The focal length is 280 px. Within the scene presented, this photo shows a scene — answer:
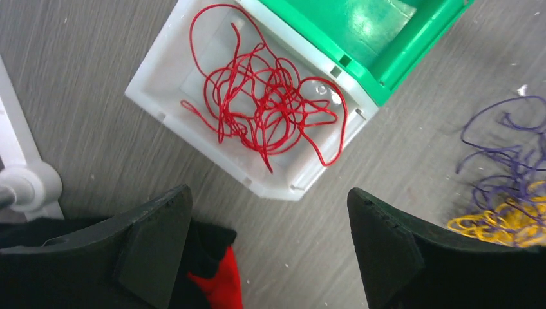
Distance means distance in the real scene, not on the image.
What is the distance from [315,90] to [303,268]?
21.5 centimetres

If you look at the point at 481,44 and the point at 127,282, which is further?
the point at 481,44

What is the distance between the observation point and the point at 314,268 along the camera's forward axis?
13.39 inches

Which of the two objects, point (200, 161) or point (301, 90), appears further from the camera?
point (200, 161)

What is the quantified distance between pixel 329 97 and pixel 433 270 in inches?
8.31

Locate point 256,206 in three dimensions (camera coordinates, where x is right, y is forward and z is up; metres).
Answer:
(-0.019, 0.326, -0.059)

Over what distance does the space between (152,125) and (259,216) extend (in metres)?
0.160

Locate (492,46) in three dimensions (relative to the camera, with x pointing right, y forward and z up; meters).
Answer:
(0.208, 0.260, 0.104)

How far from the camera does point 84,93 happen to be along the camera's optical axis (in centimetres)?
30.8

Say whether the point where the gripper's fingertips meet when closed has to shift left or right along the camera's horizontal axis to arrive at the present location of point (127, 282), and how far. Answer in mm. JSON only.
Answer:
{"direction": "left", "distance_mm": 41}

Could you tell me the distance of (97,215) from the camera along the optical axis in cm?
34.8

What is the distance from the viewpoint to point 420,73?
27.2cm

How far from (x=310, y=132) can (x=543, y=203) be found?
23.3 cm

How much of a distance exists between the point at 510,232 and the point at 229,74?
1.068 ft

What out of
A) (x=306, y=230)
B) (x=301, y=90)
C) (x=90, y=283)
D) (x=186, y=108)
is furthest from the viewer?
(x=306, y=230)

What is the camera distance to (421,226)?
8.9cm

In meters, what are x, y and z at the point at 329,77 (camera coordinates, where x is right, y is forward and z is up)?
(0.044, 0.212, 0.060)

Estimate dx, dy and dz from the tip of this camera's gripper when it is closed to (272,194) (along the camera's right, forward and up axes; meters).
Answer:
(0.002, 0.095, -0.016)

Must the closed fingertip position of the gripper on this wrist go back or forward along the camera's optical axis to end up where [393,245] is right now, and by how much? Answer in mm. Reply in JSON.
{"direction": "back", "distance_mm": 58}

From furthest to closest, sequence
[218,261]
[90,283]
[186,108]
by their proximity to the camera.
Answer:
[218,261] > [186,108] > [90,283]

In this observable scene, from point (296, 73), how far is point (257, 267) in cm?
23.7

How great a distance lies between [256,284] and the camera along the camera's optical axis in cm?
35.4

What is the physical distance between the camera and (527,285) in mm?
48

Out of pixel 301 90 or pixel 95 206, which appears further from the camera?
pixel 95 206

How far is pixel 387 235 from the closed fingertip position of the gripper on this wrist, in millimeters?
69

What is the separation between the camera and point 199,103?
295mm

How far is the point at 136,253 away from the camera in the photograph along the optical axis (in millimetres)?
89
